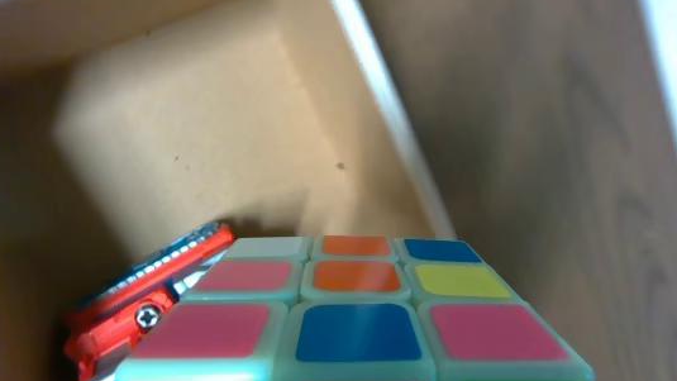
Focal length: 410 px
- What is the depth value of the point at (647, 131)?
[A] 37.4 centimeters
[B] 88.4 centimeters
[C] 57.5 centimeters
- [A]
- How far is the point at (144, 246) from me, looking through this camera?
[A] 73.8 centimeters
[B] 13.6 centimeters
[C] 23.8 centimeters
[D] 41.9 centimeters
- [C]
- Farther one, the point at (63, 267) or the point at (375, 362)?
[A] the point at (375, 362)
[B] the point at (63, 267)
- [B]
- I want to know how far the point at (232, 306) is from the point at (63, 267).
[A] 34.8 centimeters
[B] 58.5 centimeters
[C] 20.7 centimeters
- [C]
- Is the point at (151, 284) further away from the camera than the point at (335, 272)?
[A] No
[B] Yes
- [B]
